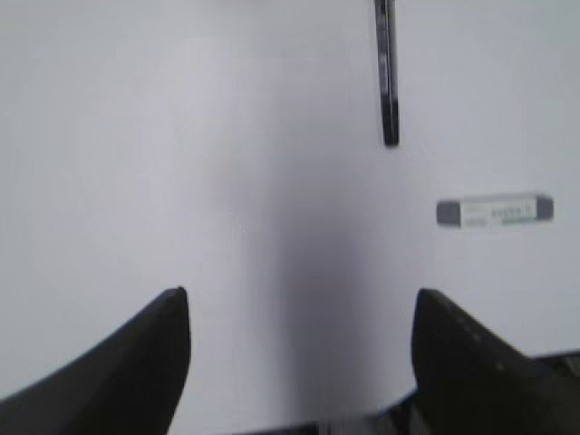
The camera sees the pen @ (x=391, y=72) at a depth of 9.6 inches.
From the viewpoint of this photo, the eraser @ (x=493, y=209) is 10.2 inches away.
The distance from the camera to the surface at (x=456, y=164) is 10.3 inches.
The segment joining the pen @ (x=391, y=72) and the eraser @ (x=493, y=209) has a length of 3.9 inches.
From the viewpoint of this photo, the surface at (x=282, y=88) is 9.9 inches away.
